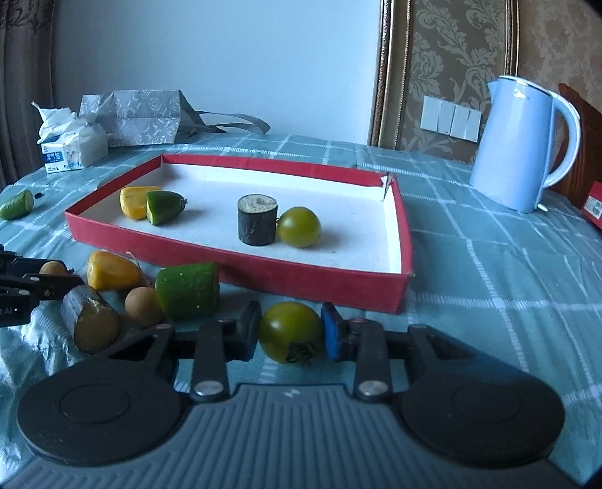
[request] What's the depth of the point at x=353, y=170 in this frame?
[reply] It's roughly 12.9 inches from the lens.
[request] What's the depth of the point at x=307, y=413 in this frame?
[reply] It's roughly 1.9 inches from the lens.
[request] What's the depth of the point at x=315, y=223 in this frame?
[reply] It's roughly 9.1 inches from the lens.
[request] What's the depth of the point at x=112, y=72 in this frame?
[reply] It's roughly 27.8 inches from the lens.
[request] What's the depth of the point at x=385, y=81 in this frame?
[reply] It's roughly 22.7 inches from the lens.
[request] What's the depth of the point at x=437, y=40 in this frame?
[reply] It's roughly 19.7 inches from the lens.
